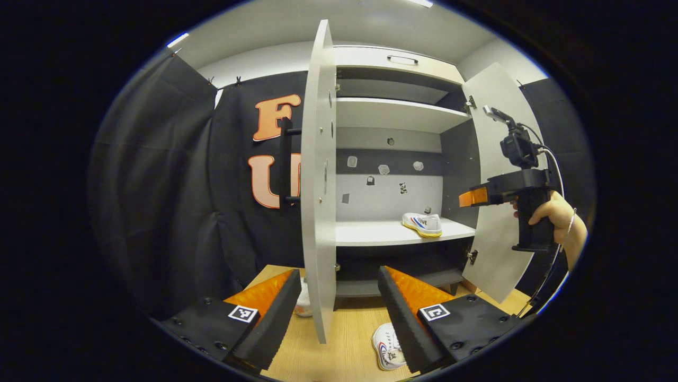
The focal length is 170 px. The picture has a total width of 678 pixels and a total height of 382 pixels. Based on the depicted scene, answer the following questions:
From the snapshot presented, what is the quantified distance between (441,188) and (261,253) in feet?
3.660

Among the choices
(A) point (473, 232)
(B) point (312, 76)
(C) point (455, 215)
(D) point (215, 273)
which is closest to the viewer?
(B) point (312, 76)

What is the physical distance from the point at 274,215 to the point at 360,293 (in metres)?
0.695

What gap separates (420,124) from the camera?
54.1 centimetres

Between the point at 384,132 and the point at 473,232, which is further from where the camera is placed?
the point at 384,132

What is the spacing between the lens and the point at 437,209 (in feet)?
2.224

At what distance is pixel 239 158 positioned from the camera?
914mm

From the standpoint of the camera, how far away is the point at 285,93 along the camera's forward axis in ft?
2.953

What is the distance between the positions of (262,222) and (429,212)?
35.74 inches

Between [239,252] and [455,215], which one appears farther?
[239,252]

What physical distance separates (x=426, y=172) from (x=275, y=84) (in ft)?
3.787

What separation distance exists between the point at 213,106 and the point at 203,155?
47.9 centimetres

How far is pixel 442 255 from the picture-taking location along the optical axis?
63.7cm

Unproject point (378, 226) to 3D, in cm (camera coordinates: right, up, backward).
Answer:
(14.3, -13.3, -57.8)

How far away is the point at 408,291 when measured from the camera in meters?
0.096

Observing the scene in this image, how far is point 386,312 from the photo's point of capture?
0.431 meters

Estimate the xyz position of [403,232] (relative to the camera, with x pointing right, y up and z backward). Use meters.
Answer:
(0.204, -0.140, -0.496)

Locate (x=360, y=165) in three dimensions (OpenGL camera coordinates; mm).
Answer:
(88, 122, -656)

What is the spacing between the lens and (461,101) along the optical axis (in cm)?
40.8

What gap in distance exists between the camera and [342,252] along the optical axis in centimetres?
69.4

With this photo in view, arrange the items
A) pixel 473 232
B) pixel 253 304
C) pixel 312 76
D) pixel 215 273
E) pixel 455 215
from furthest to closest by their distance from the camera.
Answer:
pixel 215 273 > pixel 455 215 > pixel 473 232 > pixel 312 76 > pixel 253 304

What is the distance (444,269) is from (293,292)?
65.6 centimetres
